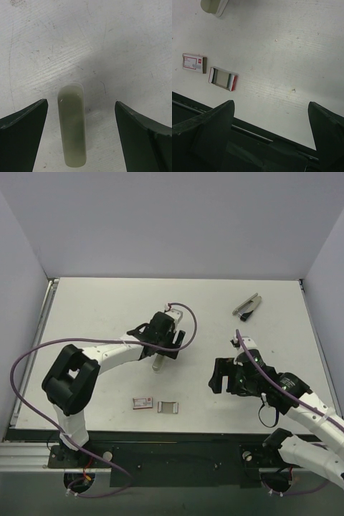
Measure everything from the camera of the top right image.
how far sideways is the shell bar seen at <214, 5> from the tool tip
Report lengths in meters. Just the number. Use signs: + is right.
-0.117
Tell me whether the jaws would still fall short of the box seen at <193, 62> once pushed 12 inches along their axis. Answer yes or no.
no
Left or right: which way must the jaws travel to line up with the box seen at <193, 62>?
left
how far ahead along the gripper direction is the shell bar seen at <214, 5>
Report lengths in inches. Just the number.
8.8
